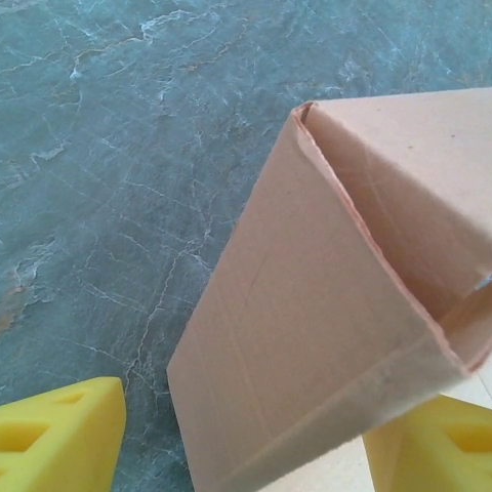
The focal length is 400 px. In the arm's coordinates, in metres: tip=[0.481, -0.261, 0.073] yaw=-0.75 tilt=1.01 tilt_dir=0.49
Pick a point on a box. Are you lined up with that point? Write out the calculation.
Box: at (324, 308)
Where the gripper would land if it went straight down: (242, 396)
Gap right in the image ≈ -0.006 m (measured parallel to the ground, though from here the point appears right of the landing spot)
Gap up in the image ≈ 0.008 m
Image right, in the arm's axes = (cos(yaw), sin(yaw)) = (cos(-0.75), sin(-0.75)) = (0.732, -0.682)
Image up, in the arm's axes = (-sin(yaw), cos(yaw)) = (0.682, 0.732)
Move = gap right × image right + gap up × image up = -0.006 × (0.732, -0.682) + 0.008 × (0.682, 0.732) = (0.001, 0.010) m
Goal = tip + move = (0.481, -0.261) + (0.001, 0.010) = (0.482, -0.251) m
Length of the move = √(0.001² + 0.010²) = 0.010 m
Lined up (within 0.02 m)? 0.010 < 0.02, so yes
